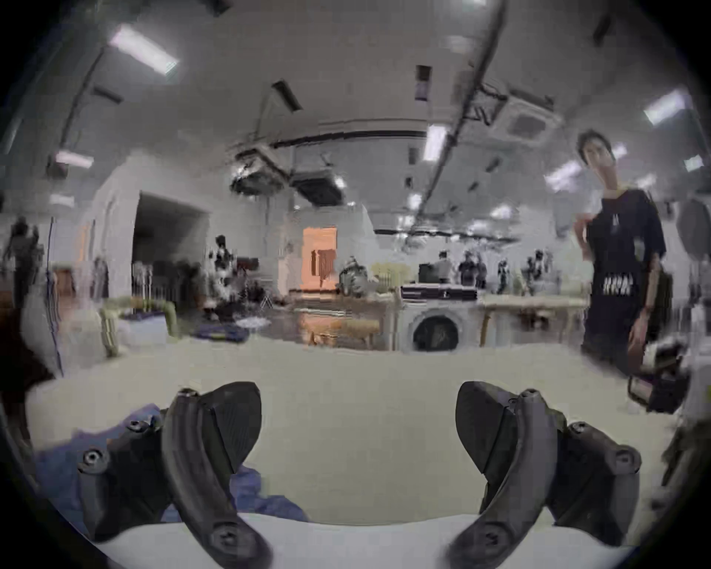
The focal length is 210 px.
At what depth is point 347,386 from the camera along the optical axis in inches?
24.05

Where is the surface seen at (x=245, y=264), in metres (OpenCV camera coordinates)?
(-2.856, -0.526, 4.969)

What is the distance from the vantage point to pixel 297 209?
654.9 cm

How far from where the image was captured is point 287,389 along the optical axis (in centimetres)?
55.8

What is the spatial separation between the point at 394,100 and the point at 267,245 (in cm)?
497.8

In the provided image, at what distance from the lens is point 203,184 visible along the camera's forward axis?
367.0 cm

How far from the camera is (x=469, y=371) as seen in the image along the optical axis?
2.250 ft

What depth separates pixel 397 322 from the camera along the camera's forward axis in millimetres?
1452

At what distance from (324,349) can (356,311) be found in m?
0.681

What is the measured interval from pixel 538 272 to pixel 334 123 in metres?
5.079

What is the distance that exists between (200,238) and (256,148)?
94.67 inches

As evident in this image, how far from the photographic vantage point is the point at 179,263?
3572 millimetres

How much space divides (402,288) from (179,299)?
4.720 m

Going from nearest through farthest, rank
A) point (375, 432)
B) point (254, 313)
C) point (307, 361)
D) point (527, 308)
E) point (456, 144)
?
point (375, 432) → point (307, 361) → point (527, 308) → point (456, 144) → point (254, 313)

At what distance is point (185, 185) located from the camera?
3170mm

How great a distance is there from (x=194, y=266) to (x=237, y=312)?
1449 mm

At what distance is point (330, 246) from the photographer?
6.535 metres

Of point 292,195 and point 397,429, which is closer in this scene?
point 397,429

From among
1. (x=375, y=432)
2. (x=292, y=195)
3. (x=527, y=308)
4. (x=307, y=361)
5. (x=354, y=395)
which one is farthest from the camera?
(x=292, y=195)

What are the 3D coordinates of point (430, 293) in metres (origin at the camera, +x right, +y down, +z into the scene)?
(0.513, 0.056, 1.392)

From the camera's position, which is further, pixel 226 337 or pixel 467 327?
pixel 467 327

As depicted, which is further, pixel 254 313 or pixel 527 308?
pixel 254 313

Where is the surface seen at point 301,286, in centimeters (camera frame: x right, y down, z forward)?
(-174.2, 6.0, 658.9)
